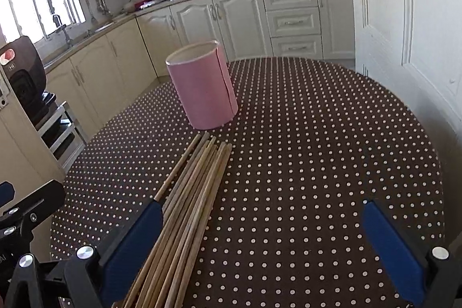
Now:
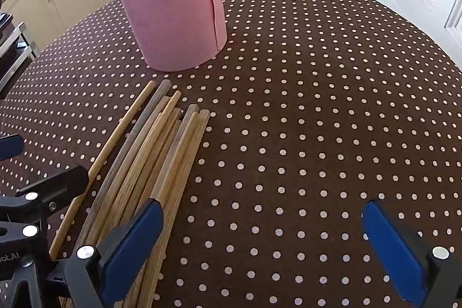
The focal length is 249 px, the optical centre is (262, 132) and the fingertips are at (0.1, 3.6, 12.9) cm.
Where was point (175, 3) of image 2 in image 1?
[207, 90]
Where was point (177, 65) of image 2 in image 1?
[211, 125]
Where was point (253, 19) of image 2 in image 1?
[253, 94]
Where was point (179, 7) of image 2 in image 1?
[210, 92]
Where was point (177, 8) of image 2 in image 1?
[209, 93]
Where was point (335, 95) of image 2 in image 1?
[318, 137]
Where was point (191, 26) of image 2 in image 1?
[216, 103]
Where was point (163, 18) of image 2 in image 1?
[202, 99]
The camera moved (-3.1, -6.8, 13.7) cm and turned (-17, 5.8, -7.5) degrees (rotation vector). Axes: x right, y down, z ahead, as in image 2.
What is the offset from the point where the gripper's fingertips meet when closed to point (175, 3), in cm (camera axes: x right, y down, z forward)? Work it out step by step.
Match in image 1: (207, 90)
Lens distortion: too large to triangulate
Estimated depth: about 14.3 cm
Right of the camera: about -5.8 cm
Down from the camera: about -8.7 cm
From the fingertips = (right, down, depth) - fingertips = (-5.8, -8.7, 14.3) - (0.1, 3.6, 12.9) = (-5.9, -12.3, 1.4) cm
If I closed now, would that point be between the fingertips? no
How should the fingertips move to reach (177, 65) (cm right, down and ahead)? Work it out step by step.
Match in image 1: (211, 125)
Lens distortion: too large to triangulate
Estimated depth: about 19.0 cm
Right of the camera: about -7.0 cm
Down from the camera: about -5.5 cm
From the fingertips = (right, down, depth) - fingertips = (-7.0, -5.5, 19.0) - (0.1, 3.6, 12.9) = (-7.1, -9.1, 6.1) cm
If I closed now, would that point be between the fingertips? no
